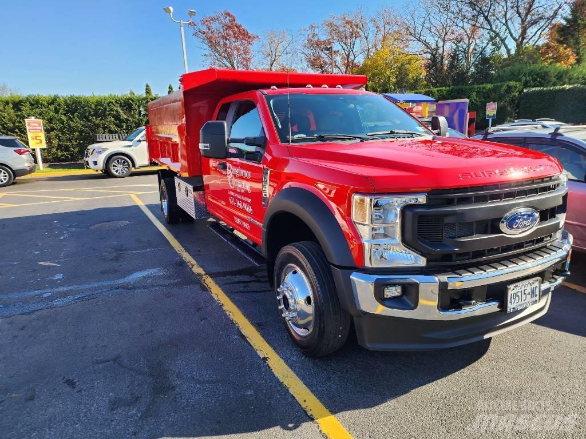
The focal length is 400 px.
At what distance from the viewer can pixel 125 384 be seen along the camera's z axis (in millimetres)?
2887

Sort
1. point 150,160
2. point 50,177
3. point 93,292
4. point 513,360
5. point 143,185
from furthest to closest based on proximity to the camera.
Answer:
point 50,177 > point 143,185 > point 150,160 > point 93,292 > point 513,360

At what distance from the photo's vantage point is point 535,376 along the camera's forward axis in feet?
9.34

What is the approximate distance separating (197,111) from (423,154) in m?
3.84

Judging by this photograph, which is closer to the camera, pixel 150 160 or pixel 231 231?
pixel 231 231

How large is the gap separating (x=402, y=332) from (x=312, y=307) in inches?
26.0

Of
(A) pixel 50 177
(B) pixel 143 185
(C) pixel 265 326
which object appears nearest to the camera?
(C) pixel 265 326

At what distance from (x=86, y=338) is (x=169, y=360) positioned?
0.95 meters

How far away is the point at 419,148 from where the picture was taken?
3029mm

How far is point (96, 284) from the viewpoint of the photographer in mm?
4863

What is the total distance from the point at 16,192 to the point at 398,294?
13.6 m

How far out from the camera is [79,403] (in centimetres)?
270

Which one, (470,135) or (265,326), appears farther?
(470,135)

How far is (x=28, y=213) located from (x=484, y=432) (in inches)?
394

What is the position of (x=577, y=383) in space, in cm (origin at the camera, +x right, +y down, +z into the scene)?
(196, 113, 277)

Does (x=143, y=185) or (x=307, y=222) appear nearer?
(x=307, y=222)

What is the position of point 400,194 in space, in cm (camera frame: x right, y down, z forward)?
(64, -15, 239)

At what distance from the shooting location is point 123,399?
8.93ft

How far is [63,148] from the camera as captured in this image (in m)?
18.8

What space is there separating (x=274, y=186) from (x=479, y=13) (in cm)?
4116

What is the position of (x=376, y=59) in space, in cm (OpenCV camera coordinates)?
(708, -1356, 3403)

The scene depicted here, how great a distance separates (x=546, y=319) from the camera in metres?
3.72

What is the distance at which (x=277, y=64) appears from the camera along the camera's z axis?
127ft
